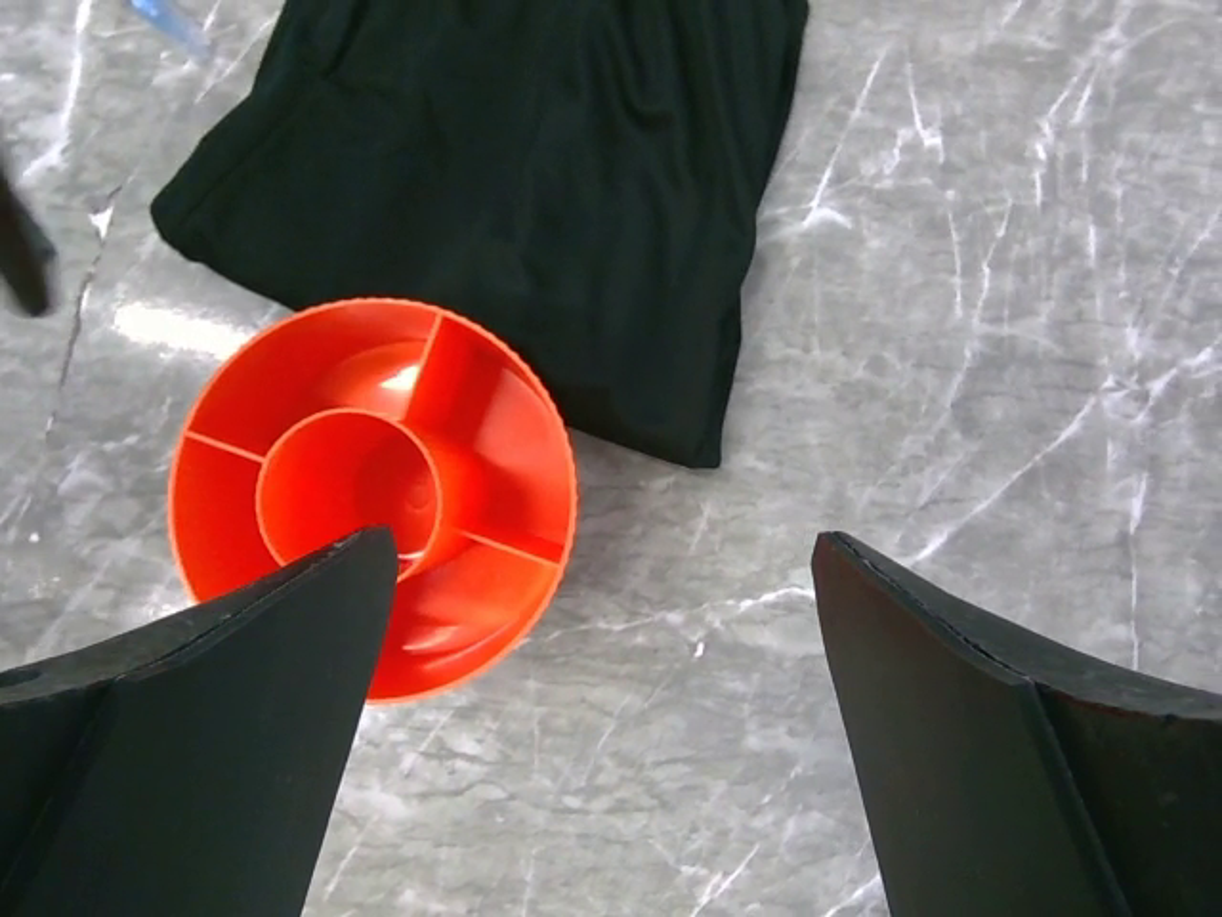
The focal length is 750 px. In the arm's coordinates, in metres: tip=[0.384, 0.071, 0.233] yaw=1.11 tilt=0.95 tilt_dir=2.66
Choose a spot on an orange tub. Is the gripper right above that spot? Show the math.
Orange tub: at (526, 411)
Spot straight below the gripper: (611, 524)
Offset right in the picture ≈ -0.039 m
Offset up in the picture ≈ 0.051 m
Picture right, in the arm's axes = (cos(yaw), sin(yaw)) = (cos(1.11), sin(1.11)) = (0.445, 0.896)
Picture up, in the arm's axes = (-sin(yaw), cos(yaw)) = (-0.896, 0.445)
Move = offset right × picture right + offset up × picture up = -0.039 × (0.445, 0.896) + 0.051 × (-0.896, 0.445) = (-0.063, -0.012) m
Target = tip + move = (0.384, 0.071) + (-0.063, -0.012) = (0.321, 0.059) m
Distance to move = √((-0.063)² + (-0.012)²) = 0.064 m
Lined up (within 0.02 m)? 0.064 ≥ 0.02, so no
